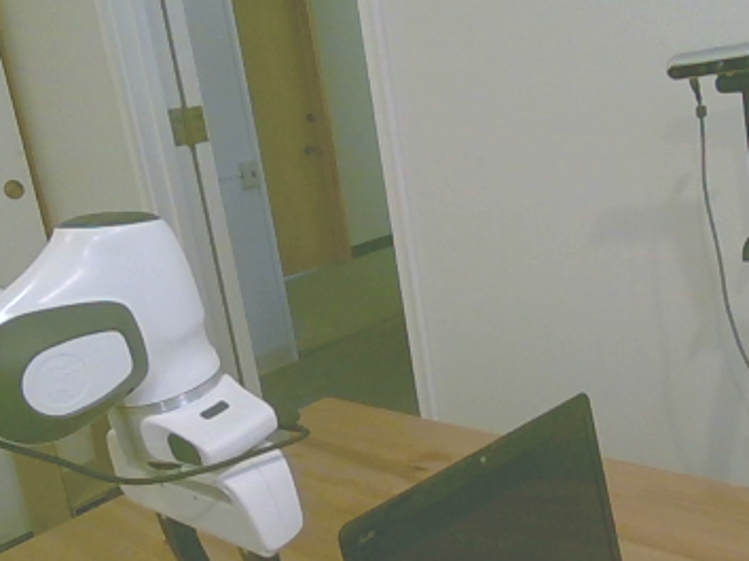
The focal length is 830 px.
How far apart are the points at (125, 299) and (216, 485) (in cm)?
15.4
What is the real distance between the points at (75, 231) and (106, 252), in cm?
2.7
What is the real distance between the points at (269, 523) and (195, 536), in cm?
15.3
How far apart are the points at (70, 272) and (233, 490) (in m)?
0.183
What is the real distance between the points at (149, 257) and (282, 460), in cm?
17.2
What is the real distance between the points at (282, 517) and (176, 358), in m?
0.137
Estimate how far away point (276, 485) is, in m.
0.600
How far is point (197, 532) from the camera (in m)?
0.713
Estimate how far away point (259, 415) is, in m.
0.603
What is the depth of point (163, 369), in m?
0.589
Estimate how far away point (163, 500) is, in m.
0.672
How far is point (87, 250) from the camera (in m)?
0.551
